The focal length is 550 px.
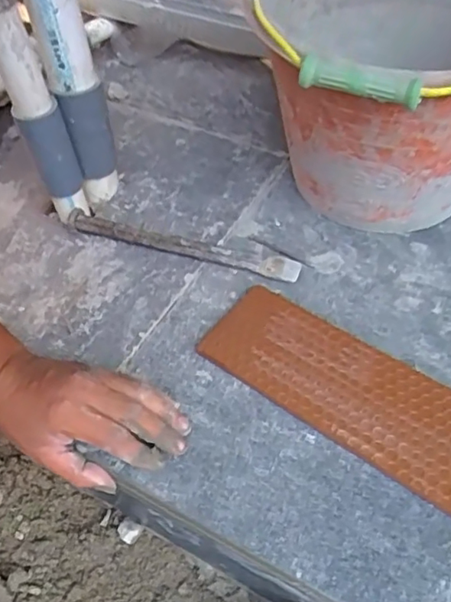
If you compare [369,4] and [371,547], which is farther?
[369,4]

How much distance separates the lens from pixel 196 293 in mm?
522

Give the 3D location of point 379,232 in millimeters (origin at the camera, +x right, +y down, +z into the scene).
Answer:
(154, -67, 547)

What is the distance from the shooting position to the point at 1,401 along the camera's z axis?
0.406m

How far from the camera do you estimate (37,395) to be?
0.398 metres

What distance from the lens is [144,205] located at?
0.606 metres

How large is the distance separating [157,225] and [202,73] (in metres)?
0.297

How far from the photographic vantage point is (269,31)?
417mm

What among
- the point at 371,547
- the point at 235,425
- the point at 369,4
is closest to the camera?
the point at 371,547

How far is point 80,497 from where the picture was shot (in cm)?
52.2

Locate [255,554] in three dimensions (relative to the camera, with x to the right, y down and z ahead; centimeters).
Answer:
(2.1, 17.6, 37.5)

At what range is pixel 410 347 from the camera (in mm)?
462

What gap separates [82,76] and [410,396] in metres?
0.396

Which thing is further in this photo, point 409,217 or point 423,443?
point 409,217

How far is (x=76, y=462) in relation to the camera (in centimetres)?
41.4

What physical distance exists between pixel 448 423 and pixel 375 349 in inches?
3.24

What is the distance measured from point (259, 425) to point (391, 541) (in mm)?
126

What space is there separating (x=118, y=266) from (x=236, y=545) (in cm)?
28.9

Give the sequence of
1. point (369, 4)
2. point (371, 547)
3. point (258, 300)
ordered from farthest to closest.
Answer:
point (369, 4) > point (258, 300) > point (371, 547)

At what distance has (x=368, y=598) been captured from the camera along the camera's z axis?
0.349m

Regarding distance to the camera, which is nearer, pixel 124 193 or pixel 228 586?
pixel 228 586

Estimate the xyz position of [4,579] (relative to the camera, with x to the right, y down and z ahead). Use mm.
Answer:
(-185, 234, 461)

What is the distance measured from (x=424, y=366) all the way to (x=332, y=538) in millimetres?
163
